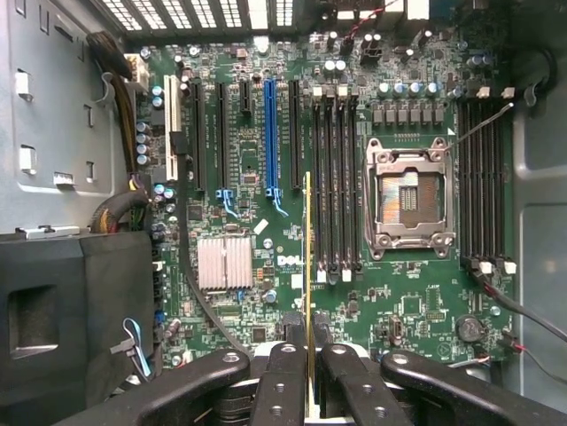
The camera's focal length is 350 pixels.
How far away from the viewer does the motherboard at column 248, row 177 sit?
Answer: 30.1 cm
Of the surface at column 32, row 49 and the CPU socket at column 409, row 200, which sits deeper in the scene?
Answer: the CPU socket at column 409, row 200
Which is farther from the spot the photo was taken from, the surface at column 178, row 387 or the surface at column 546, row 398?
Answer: the surface at column 546, row 398
